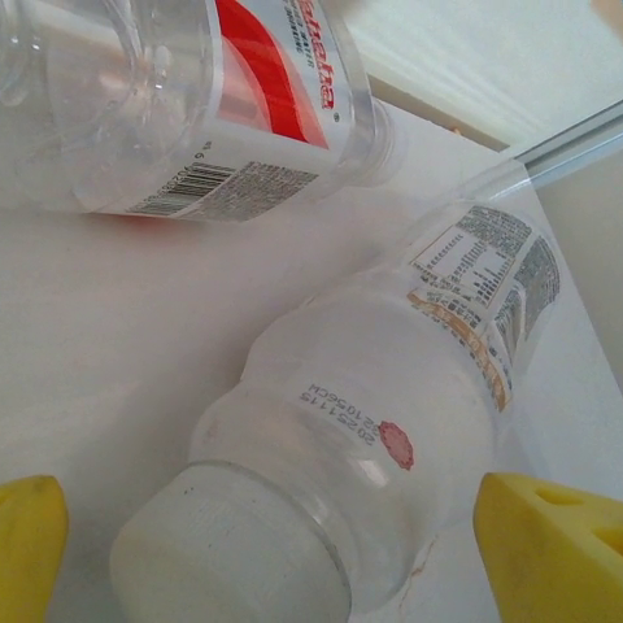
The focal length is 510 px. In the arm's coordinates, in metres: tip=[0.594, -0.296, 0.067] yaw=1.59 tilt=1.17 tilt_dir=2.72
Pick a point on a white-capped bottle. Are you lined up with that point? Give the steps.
White-capped bottle: pixel (348, 447)
Where the gripper would land if it went straight down: (270, 500)
Gap right in the picture ~ 0.004 m
Gap up in the picture ~ 0.008 m
Picture right, in the arm's axes = (cos(yaw), sin(yaw)) = (cos(1.59), sin(1.59)) = (-0.019, 1.000)
Picture up, in the arm's axes = (-sin(yaw), cos(yaw)) = (-1.000, -0.019)
Move = gap right * picture right + gap up * picture up = 0.004 * (-0.019, 1.000) + 0.008 * (-1.000, -0.019) = (-0.008, 0.004) m
New position = tip + move = (0.594, -0.296) + (-0.008, 0.004) = (0.586, -0.292) m
Length of the move = sqrt((-0.008)**2 + 0.004**2) = 0.009 m
Lined up (within 0.02 m)? 0.009 < 0.02, so yes
